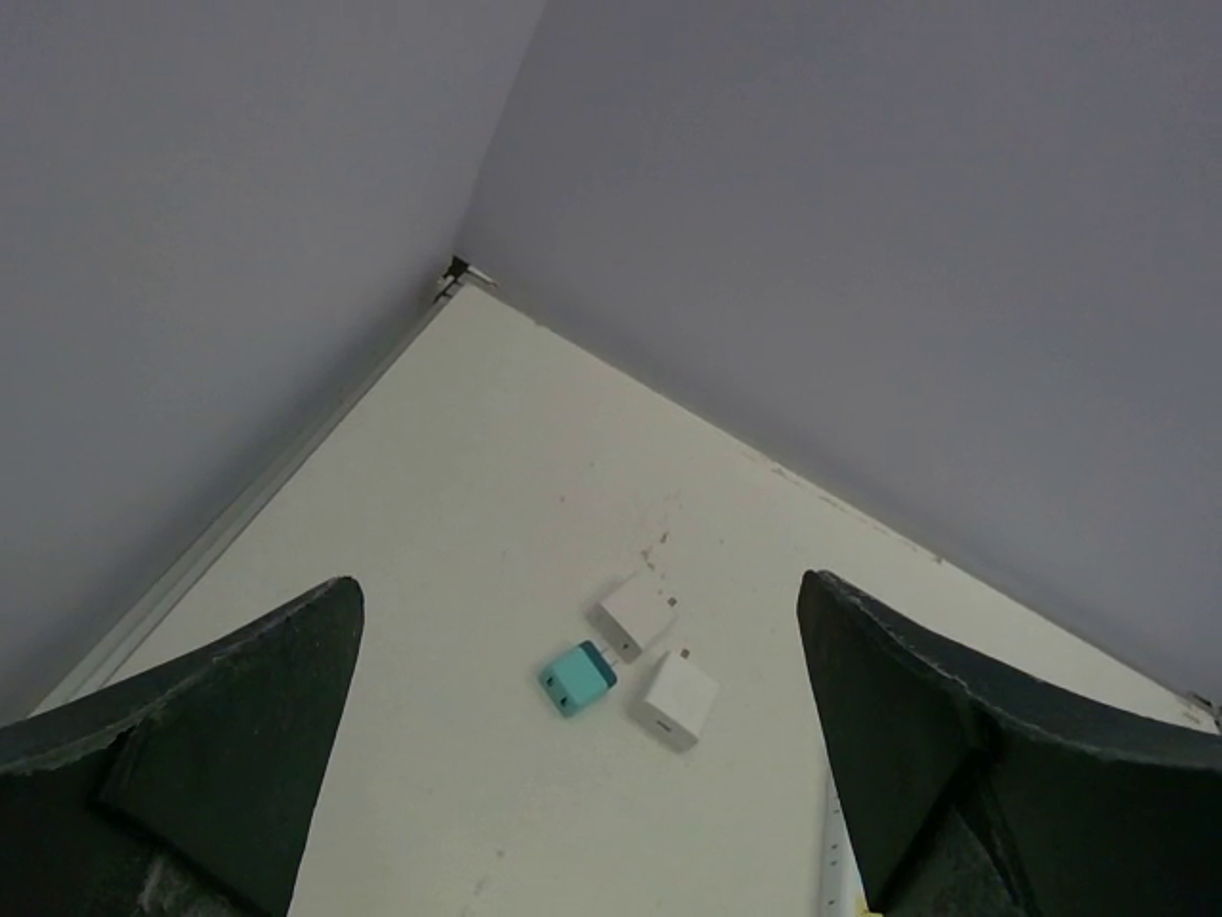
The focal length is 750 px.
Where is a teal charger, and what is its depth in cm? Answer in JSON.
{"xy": [579, 677], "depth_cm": 55.9}
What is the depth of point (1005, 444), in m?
0.830
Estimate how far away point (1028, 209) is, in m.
0.676
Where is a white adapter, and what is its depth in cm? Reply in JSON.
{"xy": [680, 696], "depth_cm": 58.3}
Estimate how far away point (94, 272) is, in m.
0.303
